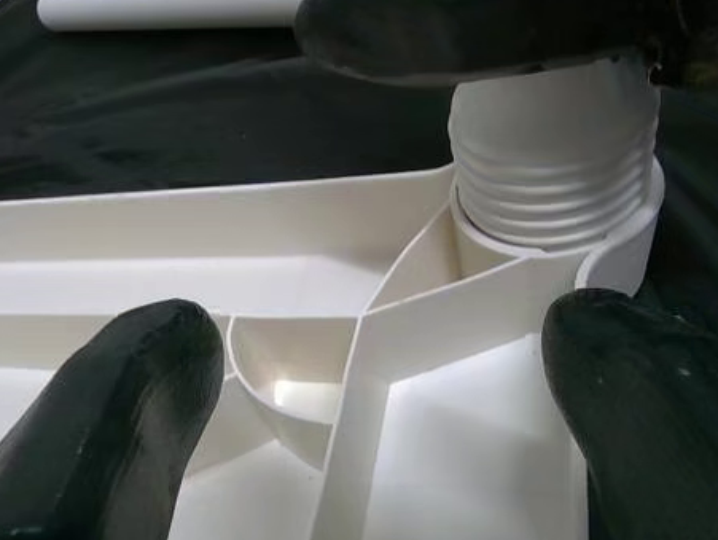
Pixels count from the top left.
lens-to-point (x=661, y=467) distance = 3 inches
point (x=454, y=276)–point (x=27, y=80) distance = 17 inches
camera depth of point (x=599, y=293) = 4 inches
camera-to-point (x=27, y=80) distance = 19 inches
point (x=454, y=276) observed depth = 8 inches
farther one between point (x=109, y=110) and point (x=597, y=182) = point (x=109, y=110)
